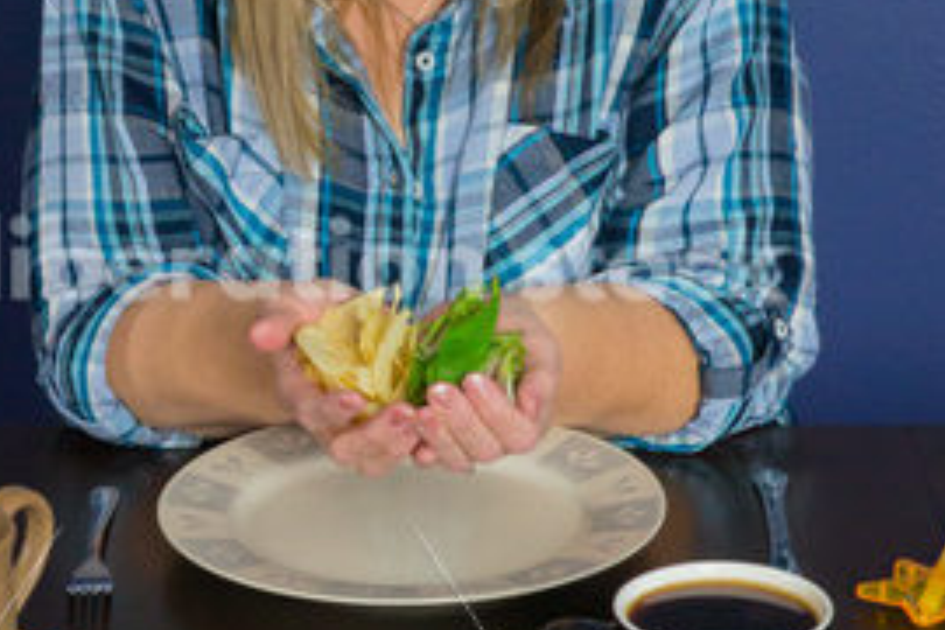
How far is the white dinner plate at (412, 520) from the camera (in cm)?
158.1
